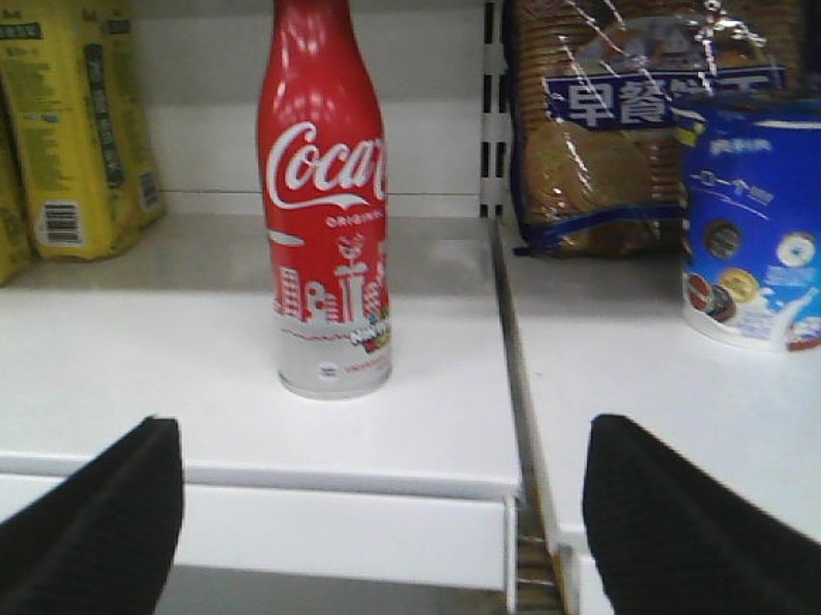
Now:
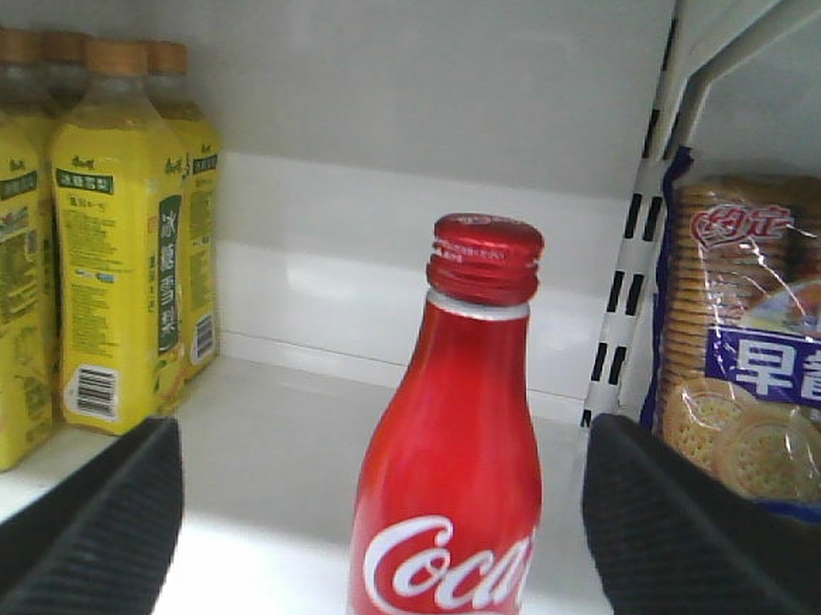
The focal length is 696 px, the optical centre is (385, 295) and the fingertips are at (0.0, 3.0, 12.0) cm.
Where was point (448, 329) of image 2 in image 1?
out of view
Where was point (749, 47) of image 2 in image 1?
out of view
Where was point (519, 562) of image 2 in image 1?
[369, 158]
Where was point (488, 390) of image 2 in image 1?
[323, 28]
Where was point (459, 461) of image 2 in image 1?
[311, 81]
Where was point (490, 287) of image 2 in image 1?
out of view
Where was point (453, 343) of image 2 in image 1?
out of view
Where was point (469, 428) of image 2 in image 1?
[314, 57]
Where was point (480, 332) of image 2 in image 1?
out of view
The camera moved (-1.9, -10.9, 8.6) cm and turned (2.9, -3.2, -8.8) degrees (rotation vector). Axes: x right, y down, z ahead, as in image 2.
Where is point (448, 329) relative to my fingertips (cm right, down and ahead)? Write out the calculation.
Match in image 1: out of view, so can't triangulate
Depth by eye ~ 17.3 cm
Right of the camera = (x - centre x) * depth / focal length = (448 - 385) * 17.3 / 696 = 1.6 cm
Down from the camera = (y - centre y) * depth / focal length = (329 - 295) * 17.3 / 696 = 0.8 cm
From the fingertips = (right, down, depth) - fingertips = (1.6, 0.8, 17.3) - (0.0, 3.0, 12.0) = (1.6, -2.2, 5.3) cm
Between the fingers? no
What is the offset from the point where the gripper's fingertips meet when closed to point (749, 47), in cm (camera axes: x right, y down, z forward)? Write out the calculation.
Match in image 1: out of view, so can't triangulate
Depth by eye ~ 27.3 cm
Right of the camera ~ 14.1 cm
Down from the camera ~ -9.7 cm
From the fingertips = (right, down, depth) - fingertips = (14.1, -9.7, 27.3) - (0.0, 3.0, 12.0) = (14.1, -12.7, 15.3) cm
Between the fingers? no
